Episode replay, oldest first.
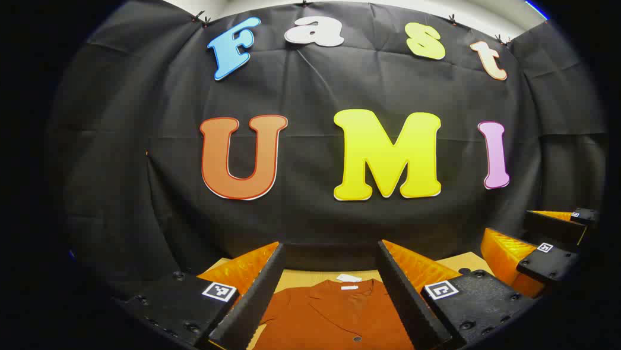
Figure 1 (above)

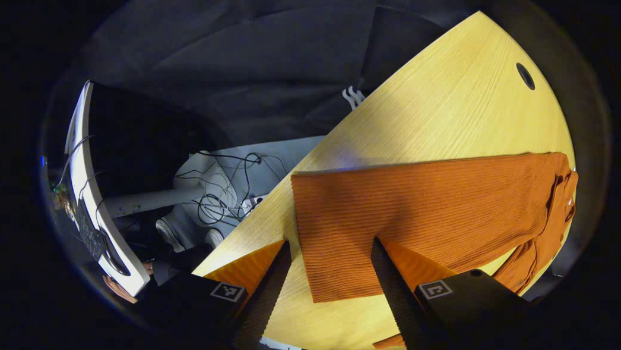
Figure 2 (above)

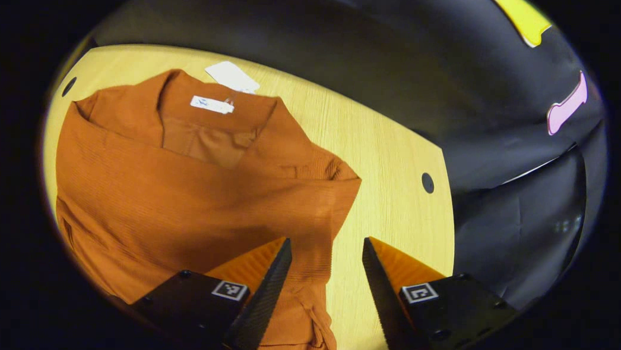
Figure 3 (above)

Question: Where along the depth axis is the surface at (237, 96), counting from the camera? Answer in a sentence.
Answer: Seen from the camera, the surface at (237, 96) lies at a depth of 22.6 cm.

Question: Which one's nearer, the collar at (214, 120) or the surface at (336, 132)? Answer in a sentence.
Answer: Out of the collar at (214, 120) and the surface at (336, 132), closest to the camera is the collar at (214, 120).

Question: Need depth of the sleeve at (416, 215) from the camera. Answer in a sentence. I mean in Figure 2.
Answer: In camera coordinates, the sleeve at (416, 215) has a depth of 13.0 cm.

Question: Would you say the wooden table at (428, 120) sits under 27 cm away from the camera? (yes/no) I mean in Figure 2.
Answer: Yes

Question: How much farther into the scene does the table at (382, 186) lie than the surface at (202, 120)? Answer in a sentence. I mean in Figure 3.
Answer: The extra depth of the table at (382, 186) over the surface at (202, 120) is 10.2 cm.

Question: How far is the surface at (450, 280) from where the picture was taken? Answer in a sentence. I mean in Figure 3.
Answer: From the look of it, the surface at (450, 280) is 5.9 cm from the camera.

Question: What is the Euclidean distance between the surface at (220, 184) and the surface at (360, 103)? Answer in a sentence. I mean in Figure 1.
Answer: The straight-line distance between the surface at (220, 184) and the surface at (360, 103) is 52.5 cm.

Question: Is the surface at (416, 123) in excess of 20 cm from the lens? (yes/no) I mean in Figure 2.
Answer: No

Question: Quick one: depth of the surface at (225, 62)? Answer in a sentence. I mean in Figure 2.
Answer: Measured from the camera, the surface at (225, 62) is 39.9 cm away.

